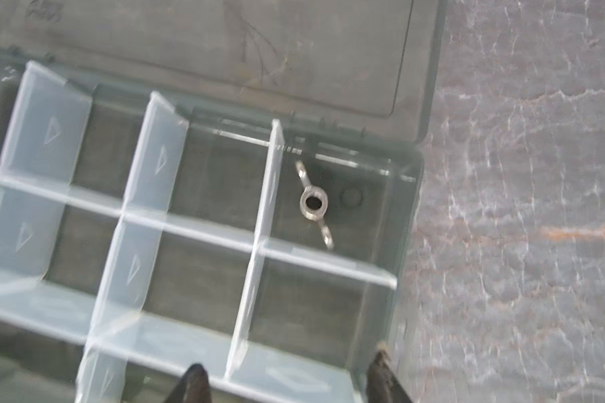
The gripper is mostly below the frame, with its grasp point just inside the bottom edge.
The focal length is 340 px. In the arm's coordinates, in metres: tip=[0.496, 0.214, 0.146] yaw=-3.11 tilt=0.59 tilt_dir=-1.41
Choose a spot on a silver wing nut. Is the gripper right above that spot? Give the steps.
Silver wing nut: pixel (312, 204)
Going straight down, the gripper lands at: (297, 299)
Offset right in the image ≈ 0.011 m
Offset up in the image ≈ 0.057 m
Image right, in the arm's axes = (cos(yaw), sin(yaw)) = (cos(-3.11), sin(-3.11)) = (-1.000, -0.032)
Image up, in the arm's axes = (-sin(yaw), cos(yaw)) = (0.032, -1.000)
Move = offset right × image right + offset up × image up = 0.011 × (-1.000, -0.032) + 0.057 × (0.032, -1.000) = (-0.009, -0.057) m
Target = tip + move = (0.496, 0.214) + (-0.009, -0.057) = (0.487, 0.157) m
Distance to move = √((-0.009)² + (-0.057)²) = 0.058 m
Lined up (within 0.02 m)? 0.058 ≥ 0.02, so no
